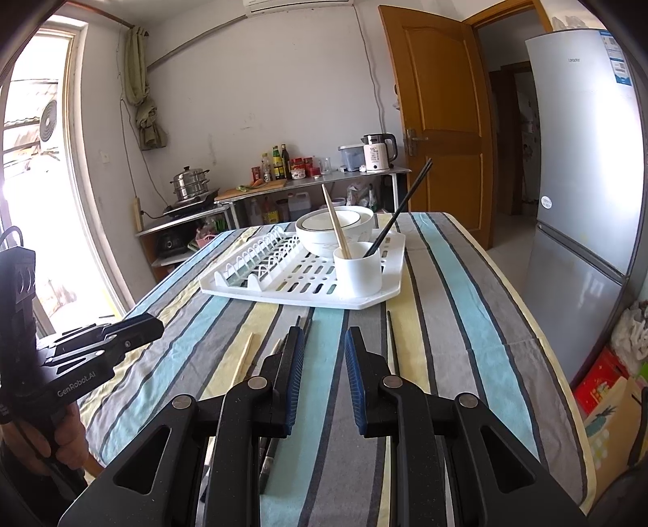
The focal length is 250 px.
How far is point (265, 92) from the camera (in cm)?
146.2
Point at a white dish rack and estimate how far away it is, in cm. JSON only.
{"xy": [271, 273], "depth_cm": 44.5}
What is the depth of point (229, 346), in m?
0.318
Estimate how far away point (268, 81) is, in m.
1.419
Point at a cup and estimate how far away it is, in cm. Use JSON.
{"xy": [359, 275], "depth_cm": 34.1}
